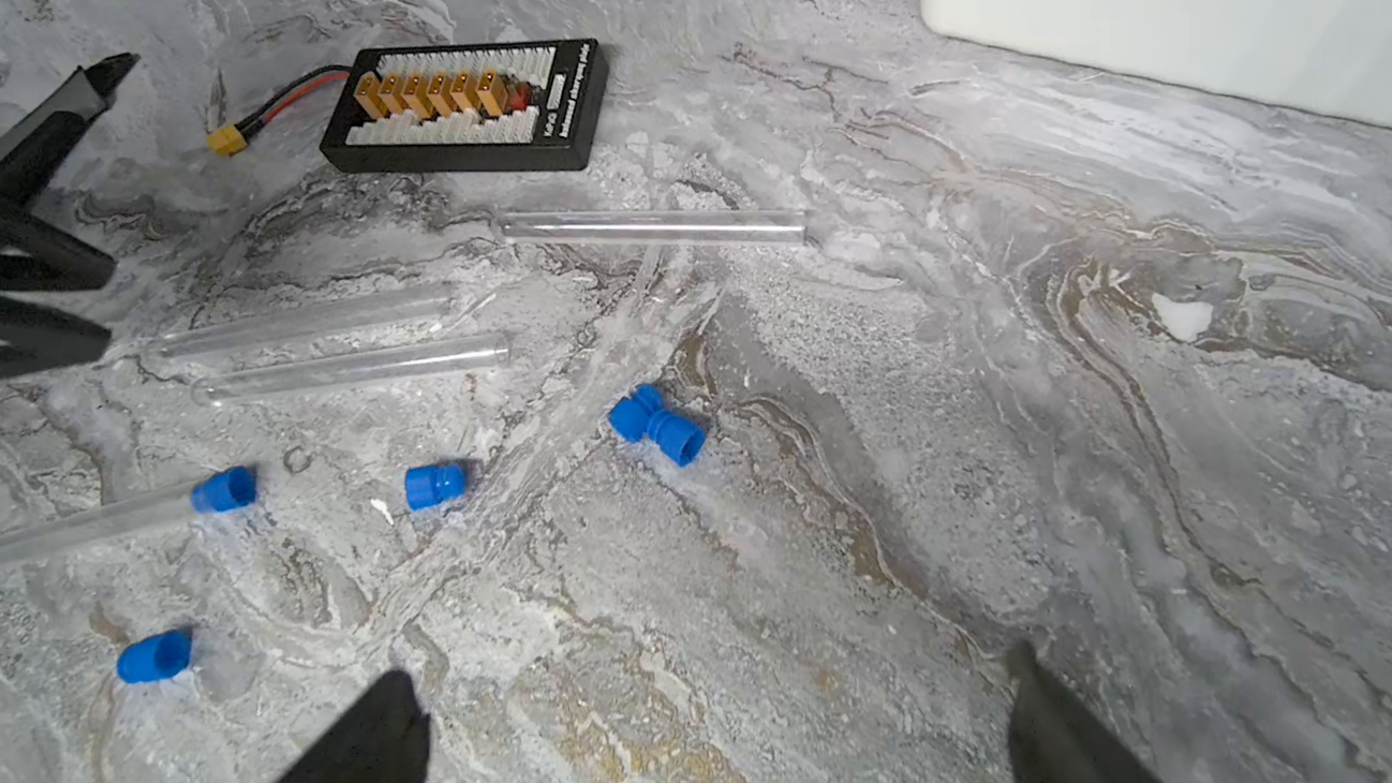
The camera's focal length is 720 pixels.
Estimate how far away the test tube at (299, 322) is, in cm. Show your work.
True size ≈ 15.5 cm
Edges: (151, 351), (451, 294)
Apparent size = √((451 − 151)² + (351 − 294)²) = 305 px
Distance from the camera = focal length × true size / apparent size = 720 × 15.5 / 305 = 36.6 cm
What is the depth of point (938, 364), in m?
0.290
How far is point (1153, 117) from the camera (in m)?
0.326
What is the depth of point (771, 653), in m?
0.252
